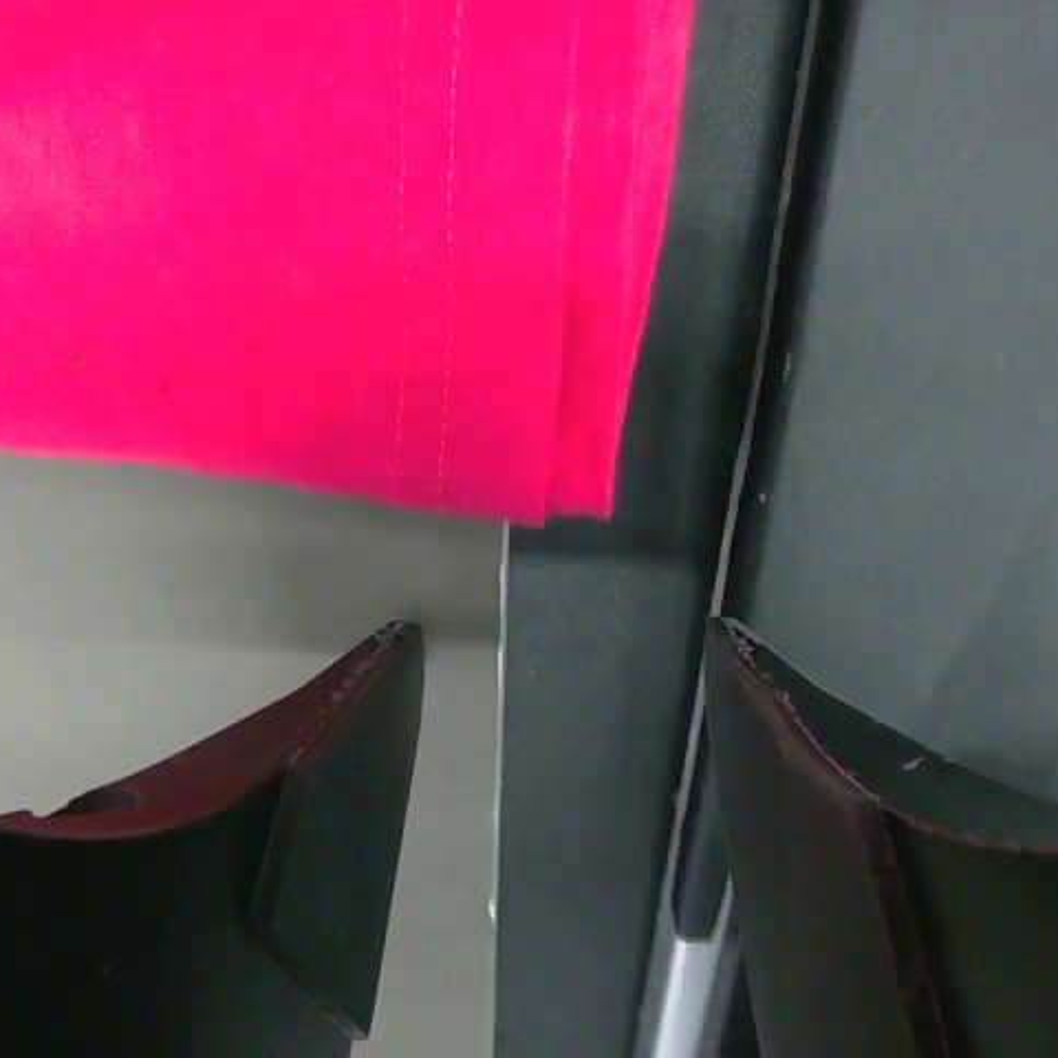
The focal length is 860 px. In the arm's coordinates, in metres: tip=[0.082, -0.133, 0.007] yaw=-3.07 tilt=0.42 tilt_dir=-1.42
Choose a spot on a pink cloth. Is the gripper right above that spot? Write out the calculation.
Pink cloth: pixel (331, 247)
Spot straight below the gripper: (561, 639)
Gap right in the image ≈ -0.029 m
Gap up in the image ≈ 0.066 m
Image right, in the arm's axes = (cos(yaw), sin(yaw)) = (cos(-3.07), sin(-3.07)) = (-0.997, -0.072)
Image up, in the arm's axes = (-sin(yaw), cos(yaw)) = (0.072, -0.997)
Move = gap right * image right + gap up * image up = -0.029 * (-0.997, -0.072) + 0.066 * (0.072, -0.997) = (0.034, -0.064) m
Goal = tip + move = (0.082, -0.133) + (0.034, -0.064) = (0.116, -0.197) m
Length of the move = sqrt(0.034^2 + (-0.064)^2) = 0.072 m
Lined up (within 0.02 m)? 0.072 >= 0.02, so no
